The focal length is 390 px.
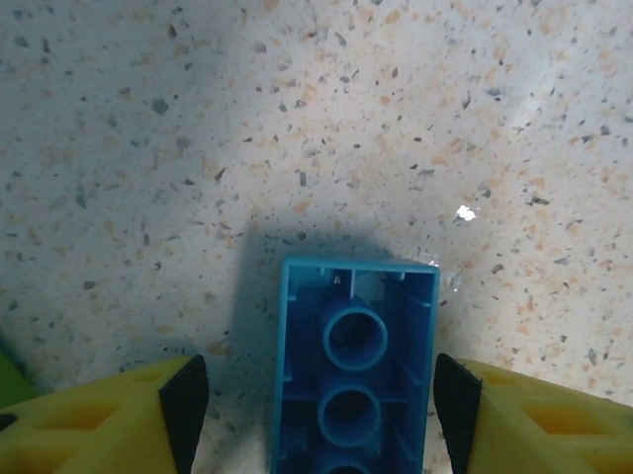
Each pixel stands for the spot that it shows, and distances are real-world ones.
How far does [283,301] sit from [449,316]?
50 mm

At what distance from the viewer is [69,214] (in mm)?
91

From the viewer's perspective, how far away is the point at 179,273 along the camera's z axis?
0.094 meters

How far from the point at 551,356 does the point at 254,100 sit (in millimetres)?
105

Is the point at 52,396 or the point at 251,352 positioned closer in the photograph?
the point at 52,396

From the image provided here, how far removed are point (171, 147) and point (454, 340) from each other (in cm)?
8.8

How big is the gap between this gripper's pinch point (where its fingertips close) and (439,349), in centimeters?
3.3

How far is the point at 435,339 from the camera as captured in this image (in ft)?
0.333

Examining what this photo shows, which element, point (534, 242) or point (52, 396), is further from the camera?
point (534, 242)

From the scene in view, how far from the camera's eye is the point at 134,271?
9.3 cm

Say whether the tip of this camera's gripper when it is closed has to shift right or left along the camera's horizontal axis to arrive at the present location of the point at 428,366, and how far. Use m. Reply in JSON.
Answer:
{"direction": "right", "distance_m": 0.022}

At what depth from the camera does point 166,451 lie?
69 millimetres

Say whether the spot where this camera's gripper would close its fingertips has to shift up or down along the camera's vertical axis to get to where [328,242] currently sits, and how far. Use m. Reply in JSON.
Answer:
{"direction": "up", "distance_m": 0.033}

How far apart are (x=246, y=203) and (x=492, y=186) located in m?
0.064

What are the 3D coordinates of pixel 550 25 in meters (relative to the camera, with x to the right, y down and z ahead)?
(0.062, -0.056, 0.101)

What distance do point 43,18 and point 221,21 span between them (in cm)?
4.0

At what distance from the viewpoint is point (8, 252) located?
0.090m

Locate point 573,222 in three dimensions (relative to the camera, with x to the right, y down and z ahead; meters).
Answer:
(0.070, -0.004, 0.104)

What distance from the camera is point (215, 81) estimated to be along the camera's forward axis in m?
0.093

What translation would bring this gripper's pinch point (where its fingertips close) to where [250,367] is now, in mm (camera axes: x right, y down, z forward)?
(-18, -1, 4)

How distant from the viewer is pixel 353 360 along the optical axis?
80mm

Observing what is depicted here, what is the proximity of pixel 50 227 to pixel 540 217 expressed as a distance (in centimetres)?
12.4

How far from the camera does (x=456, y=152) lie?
0.328 ft

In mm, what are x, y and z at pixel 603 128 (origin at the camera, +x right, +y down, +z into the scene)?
(78, -29, 104)

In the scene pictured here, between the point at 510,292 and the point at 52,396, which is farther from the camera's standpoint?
the point at 510,292
